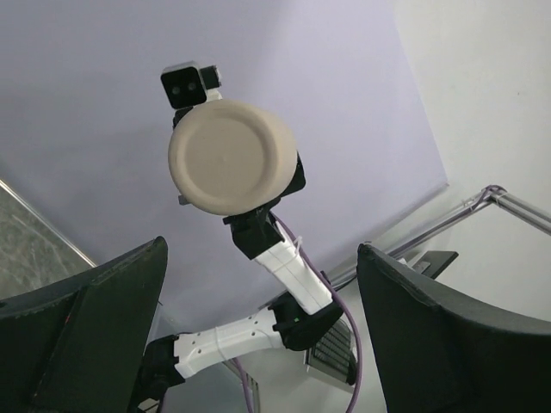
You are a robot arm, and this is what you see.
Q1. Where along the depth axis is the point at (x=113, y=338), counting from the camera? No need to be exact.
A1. 10 cm

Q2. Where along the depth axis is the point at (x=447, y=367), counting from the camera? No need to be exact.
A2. 7 cm

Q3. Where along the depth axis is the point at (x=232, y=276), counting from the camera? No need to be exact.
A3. 93 cm

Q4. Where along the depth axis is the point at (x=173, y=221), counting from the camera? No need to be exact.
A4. 83 cm

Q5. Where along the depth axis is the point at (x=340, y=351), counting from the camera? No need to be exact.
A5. 100 cm

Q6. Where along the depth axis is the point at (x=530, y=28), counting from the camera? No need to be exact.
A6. 85 cm

